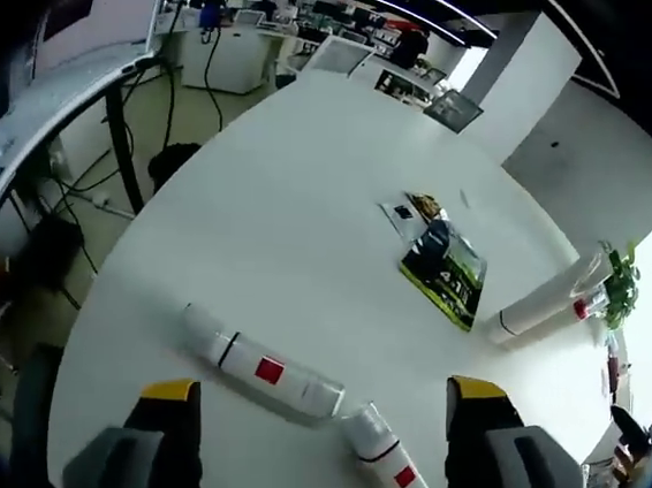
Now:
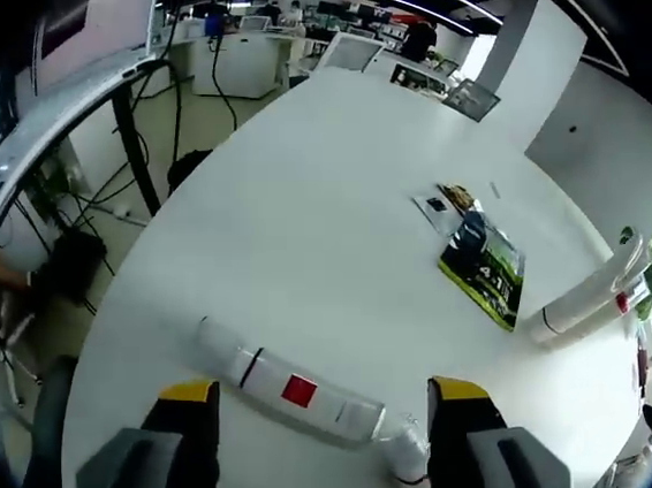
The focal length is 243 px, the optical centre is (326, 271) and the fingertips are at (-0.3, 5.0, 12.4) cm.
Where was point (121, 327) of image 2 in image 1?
[108, 313]
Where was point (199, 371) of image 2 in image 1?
[180, 353]
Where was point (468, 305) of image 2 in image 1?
[426, 305]
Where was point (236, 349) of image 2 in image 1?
[215, 334]
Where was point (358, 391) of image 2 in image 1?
[321, 372]
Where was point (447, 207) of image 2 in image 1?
[413, 215]
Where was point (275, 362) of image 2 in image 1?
[249, 345]
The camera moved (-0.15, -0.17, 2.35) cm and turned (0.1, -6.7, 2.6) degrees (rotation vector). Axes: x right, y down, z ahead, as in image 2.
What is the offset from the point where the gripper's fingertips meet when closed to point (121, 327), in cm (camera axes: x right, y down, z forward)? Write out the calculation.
In image 1: (108, 313)
Lens distortion: too large to triangulate
Depth by eye ≈ 13.5 cm
Right of the camera ≈ -15.9 cm
Down from the camera ≈ 4.4 cm
From the fingertips = (right, down, depth) − fingertips = (-15.9, 4.4, 13.5) − (-0.3, 5.0, 12.4) = (-15.6, -0.6, 1.1) cm
Between the fingers? no
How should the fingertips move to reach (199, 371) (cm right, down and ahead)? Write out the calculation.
In image 1: (180, 353)
Lens distortion: too large to triangulate
Depth by eye ≈ 13.6 cm
Right of the camera ≈ -8.4 cm
Down from the camera ≈ 6.6 cm
From the fingertips = (right, down, depth) − fingertips = (-8.4, 6.6, 13.6) − (-0.3, 5.0, 12.4) = (-8.1, 1.6, 1.2) cm
Between the fingers? no
